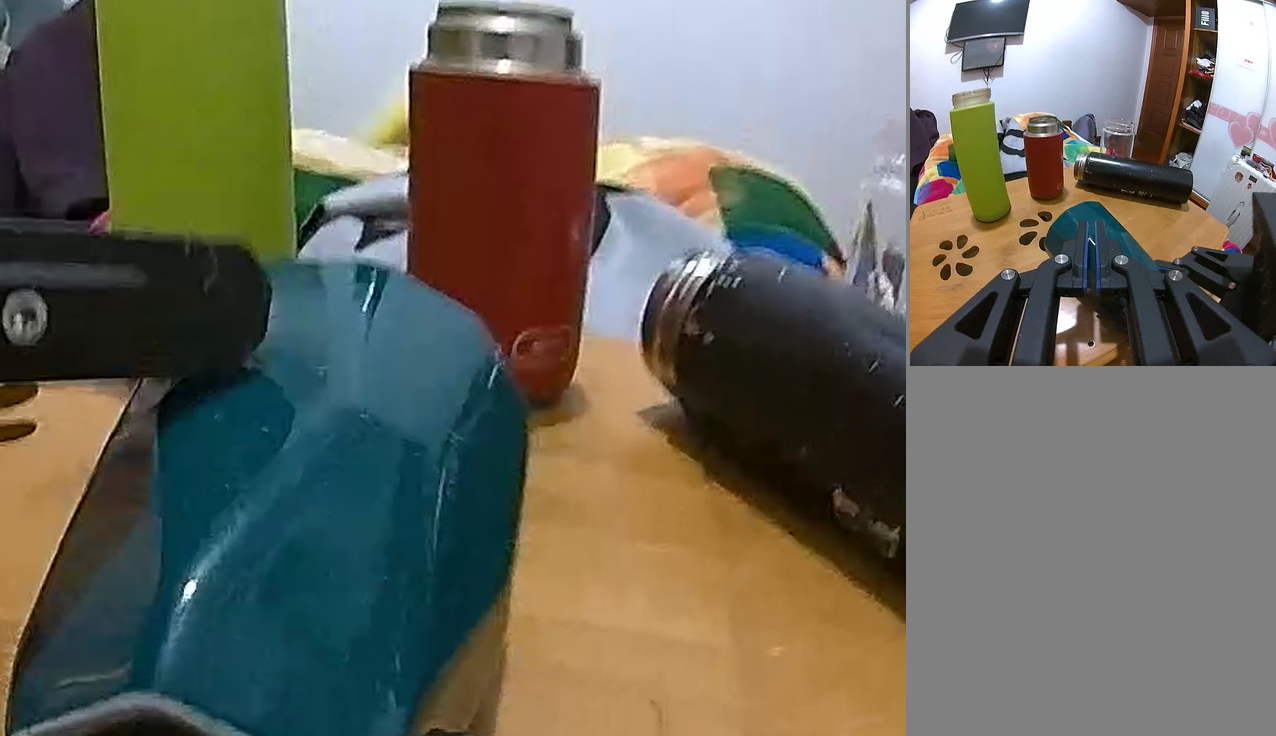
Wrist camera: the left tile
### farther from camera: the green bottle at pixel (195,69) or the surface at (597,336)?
Of the green bottle at pixel (195,69) and the surface at (597,336), the more remote from the camera is the surface at (597,336).

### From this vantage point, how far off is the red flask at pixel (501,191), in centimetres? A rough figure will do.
Looking through the camera, the red flask at pixel (501,191) is about 25 centimetres away.

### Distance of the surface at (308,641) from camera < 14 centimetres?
Yes.

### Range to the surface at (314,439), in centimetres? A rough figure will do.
The surface at (314,439) is at a depth of 10 centimetres.

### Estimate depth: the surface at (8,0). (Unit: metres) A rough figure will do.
From the lens, the surface at (8,0) is about 1.58 metres away.

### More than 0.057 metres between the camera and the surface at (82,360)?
Yes.

